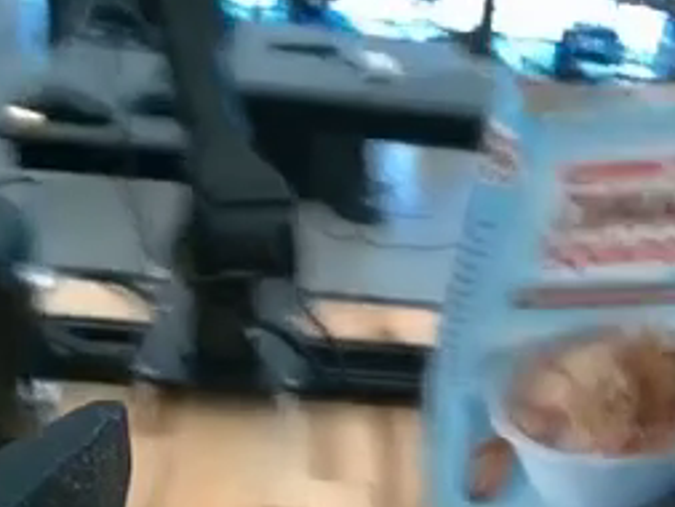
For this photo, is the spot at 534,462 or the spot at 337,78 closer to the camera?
the spot at 534,462
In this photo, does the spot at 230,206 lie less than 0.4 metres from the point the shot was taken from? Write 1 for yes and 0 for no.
0
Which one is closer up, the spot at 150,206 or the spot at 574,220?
the spot at 574,220
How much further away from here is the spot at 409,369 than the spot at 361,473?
0.116 metres
